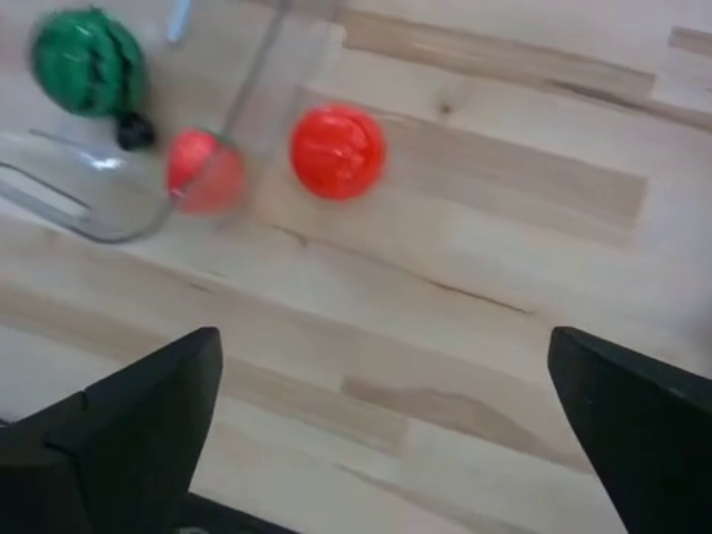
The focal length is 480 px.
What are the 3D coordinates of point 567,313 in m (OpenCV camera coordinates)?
(0.126, 0.028, 0.287)

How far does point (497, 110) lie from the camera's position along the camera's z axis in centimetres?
28.8

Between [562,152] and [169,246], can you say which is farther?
[169,246]

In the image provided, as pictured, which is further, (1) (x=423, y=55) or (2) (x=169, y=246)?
(2) (x=169, y=246)

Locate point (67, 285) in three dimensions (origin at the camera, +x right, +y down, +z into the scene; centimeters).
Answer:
(-19.8, 1.3, 32.8)

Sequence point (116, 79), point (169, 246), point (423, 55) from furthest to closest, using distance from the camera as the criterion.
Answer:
point (169, 246), point (423, 55), point (116, 79)

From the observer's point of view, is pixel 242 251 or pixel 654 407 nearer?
pixel 654 407

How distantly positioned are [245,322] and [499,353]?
0.16 m

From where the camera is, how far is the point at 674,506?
0.246 feet

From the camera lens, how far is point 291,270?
0.31 m

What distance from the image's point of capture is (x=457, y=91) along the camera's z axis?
0.29m

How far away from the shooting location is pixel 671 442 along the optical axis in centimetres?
7.5

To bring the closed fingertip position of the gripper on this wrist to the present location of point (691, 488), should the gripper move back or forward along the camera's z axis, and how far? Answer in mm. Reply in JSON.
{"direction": "back", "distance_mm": 38}

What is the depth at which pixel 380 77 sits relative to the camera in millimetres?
296

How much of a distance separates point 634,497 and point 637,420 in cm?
1.4

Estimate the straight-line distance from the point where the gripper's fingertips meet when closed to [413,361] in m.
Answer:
0.20

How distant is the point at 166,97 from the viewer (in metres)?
0.31

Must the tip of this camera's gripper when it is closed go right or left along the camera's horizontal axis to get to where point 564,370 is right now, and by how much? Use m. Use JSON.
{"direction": "right", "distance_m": 0.035}

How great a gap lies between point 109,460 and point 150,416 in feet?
0.04

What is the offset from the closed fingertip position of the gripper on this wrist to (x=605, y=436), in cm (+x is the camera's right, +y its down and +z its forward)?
(3.7, 1.4, -1.9)

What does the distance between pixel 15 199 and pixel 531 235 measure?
1.134 ft

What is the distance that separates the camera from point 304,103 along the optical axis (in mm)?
303

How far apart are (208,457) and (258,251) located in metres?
0.14

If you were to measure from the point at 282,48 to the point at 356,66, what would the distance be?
0.162ft

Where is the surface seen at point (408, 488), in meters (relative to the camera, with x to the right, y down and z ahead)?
(0.033, 0.139, 0.302)

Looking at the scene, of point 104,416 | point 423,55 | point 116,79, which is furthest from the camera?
point 423,55

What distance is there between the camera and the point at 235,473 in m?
0.32
